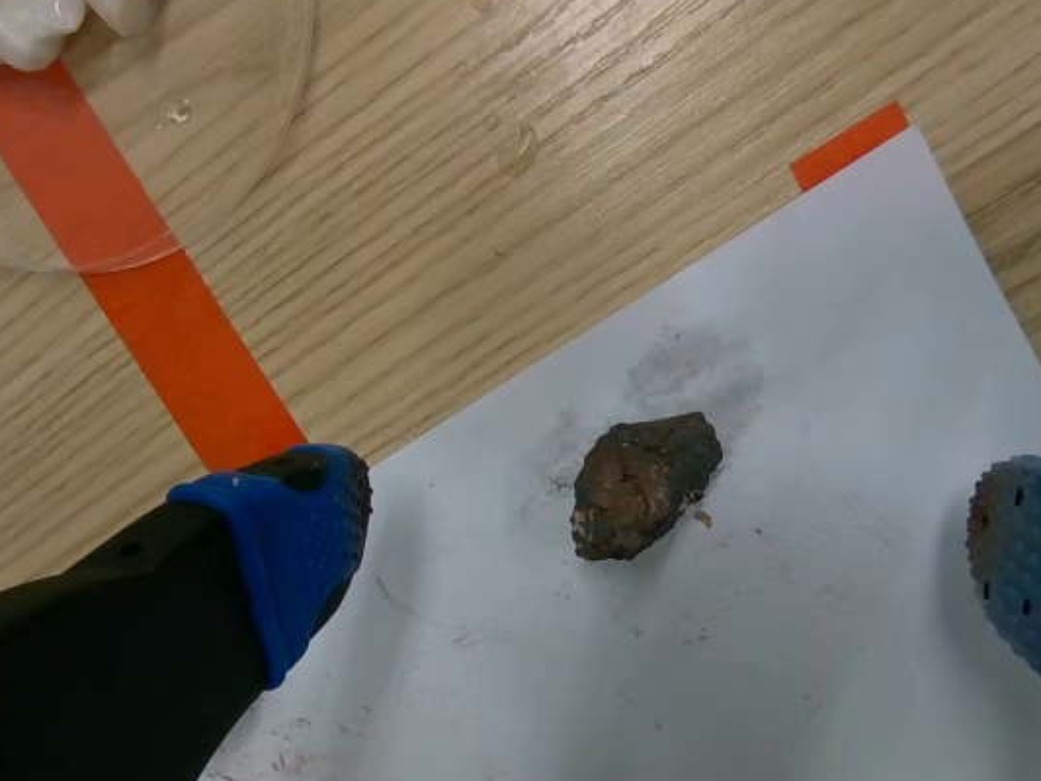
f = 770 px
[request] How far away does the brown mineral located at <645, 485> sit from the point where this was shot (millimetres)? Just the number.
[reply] 116
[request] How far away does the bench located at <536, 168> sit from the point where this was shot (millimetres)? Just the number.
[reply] 129
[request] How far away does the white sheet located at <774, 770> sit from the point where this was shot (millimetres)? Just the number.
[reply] 141
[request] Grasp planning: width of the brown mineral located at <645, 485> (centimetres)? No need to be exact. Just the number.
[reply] 2
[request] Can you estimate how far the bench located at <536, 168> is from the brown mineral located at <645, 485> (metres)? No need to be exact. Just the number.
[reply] 0.06
